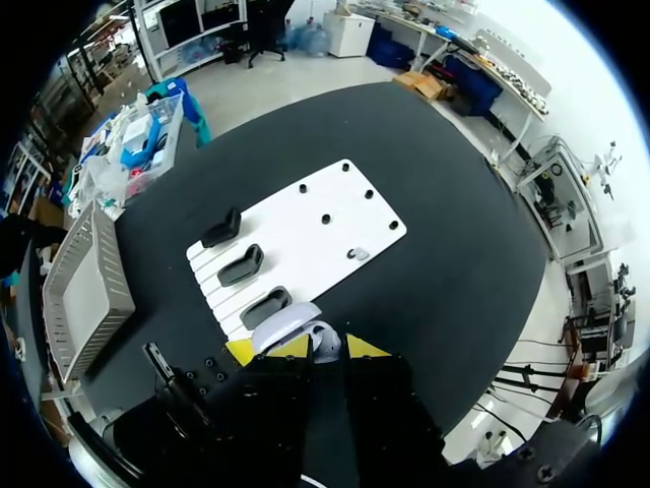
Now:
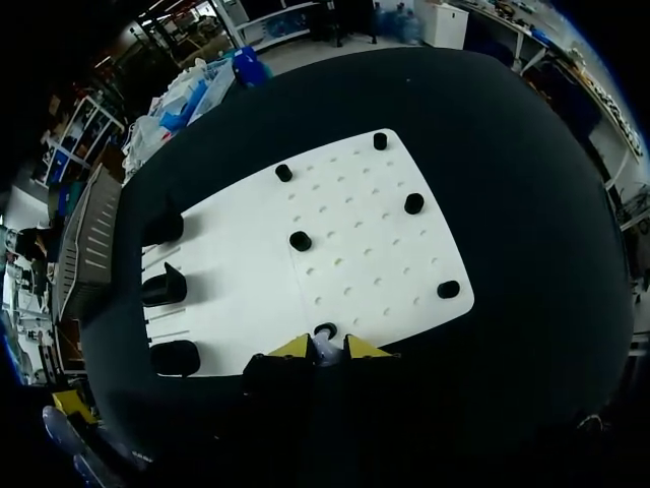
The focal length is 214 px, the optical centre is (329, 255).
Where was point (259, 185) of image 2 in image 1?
[289, 196]
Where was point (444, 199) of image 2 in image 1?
[380, 190]
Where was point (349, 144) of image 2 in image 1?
[330, 170]
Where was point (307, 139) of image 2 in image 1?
[302, 168]
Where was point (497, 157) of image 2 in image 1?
[402, 162]
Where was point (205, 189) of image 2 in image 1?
[239, 204]
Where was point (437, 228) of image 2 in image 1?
[381, 202]
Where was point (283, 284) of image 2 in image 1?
[323, 241]
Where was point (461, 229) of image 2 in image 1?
[391, 201]
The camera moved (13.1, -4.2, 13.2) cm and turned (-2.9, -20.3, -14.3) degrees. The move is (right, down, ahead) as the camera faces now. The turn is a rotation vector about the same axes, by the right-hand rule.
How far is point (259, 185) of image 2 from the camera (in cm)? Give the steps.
In image 1: (289, 196)
Lens distortion: small
Without the rotation = (289, 196) rotated by (2.9, 20.3, 14.3) degrees = (383, 185)
Disparity in x = 383 - 259 = 124 px
Pixels from centre = 383 - 329 = 54 px
Depth = (focal length * move right - pixels from centre * move ahead) / disparity = (214 * 13.1 - 54 * 13.2) / 124 = (2803.4 - 712.8) / 124 = 2090.6 / 124 = 16.9 cm
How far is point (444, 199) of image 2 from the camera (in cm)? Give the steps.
In image 1: (380, 190)
Lens distortion: too large to triangulate
Depth by eye ≈ 14.5 cm
